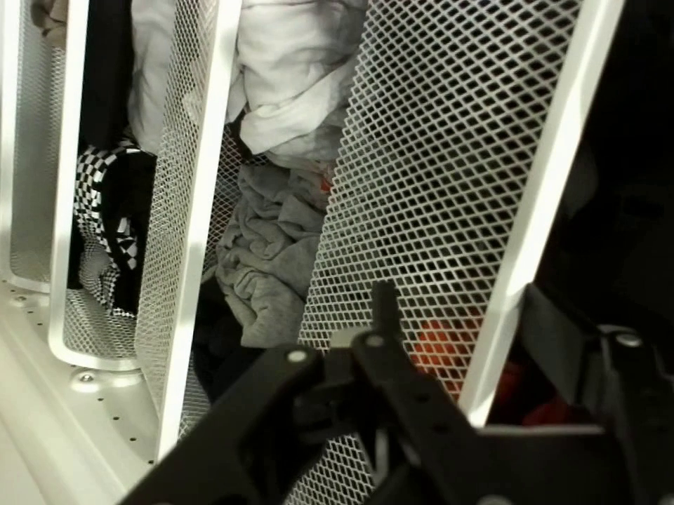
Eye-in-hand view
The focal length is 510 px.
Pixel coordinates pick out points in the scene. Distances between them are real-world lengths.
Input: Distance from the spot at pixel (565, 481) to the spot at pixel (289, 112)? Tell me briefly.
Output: Close to 267 mm.
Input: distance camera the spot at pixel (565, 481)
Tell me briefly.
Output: Depth: 81 mm.
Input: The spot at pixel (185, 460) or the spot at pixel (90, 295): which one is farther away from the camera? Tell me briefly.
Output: That's the spot at pixel (90, 295).
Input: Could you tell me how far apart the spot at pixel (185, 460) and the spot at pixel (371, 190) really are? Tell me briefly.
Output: I'd say 167 mm.
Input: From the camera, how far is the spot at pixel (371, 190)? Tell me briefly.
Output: 237 mm or so.
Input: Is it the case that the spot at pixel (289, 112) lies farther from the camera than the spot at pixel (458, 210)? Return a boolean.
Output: True
